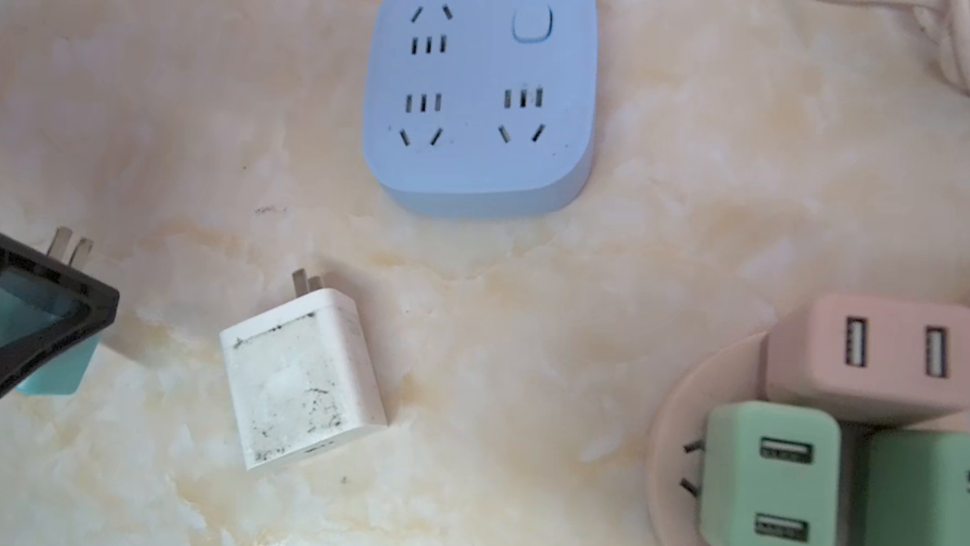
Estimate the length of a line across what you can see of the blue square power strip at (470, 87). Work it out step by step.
Real size: about 9.6 cm
Edge pixels: (367, 84), (595, 91)
Apparent size = sqrt((595 - 367)^2 + (91 - 84)^2) = 228 px
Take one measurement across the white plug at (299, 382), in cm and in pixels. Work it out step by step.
Real size: about 5.8 cm
Edge pixels: (279, 306), (318, 451)
Apparent size = sqrt((318 - 279)^2 + (451 - 306)^2) = 150 px
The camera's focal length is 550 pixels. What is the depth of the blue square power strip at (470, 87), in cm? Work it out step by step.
Distance = focal length * real size / apparent size = 550 * 9.6 / 228 = 23.2 cm
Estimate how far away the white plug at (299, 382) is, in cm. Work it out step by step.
Distance = focal length * real size / apparent size = 550 * 5.8 / 150 = 21.3 cm
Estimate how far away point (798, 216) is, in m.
0.221
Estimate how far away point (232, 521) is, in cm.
24.8
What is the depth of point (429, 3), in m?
0.236
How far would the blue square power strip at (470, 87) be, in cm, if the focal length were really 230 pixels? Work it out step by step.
Distance = focal length * real size / apparent size = 230 * 9.6 / 228 = 9.7 cm
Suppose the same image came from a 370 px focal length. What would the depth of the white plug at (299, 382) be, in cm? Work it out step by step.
Distance = focal length * real size / apparent size = 370 * 5.8 / 150 = 14.3 cm
